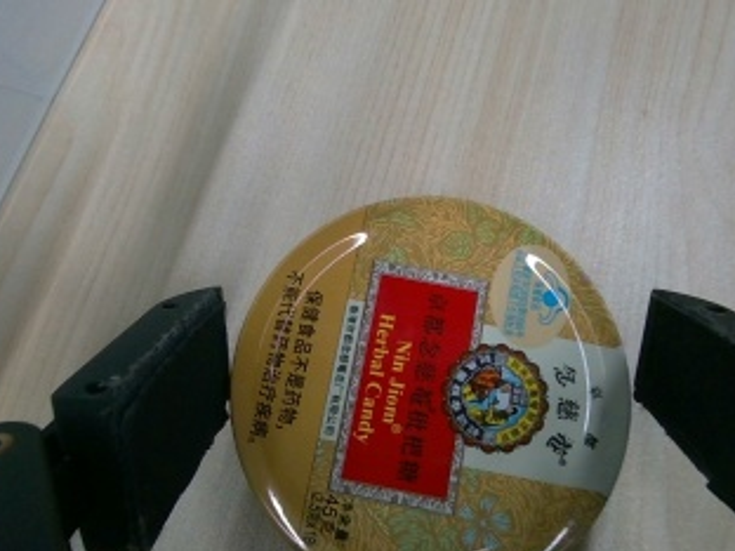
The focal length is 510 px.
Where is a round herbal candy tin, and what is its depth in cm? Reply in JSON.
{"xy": [432, 394], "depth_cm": 8.9}
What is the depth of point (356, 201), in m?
0.123
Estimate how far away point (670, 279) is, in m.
0.119
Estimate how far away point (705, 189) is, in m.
0.125
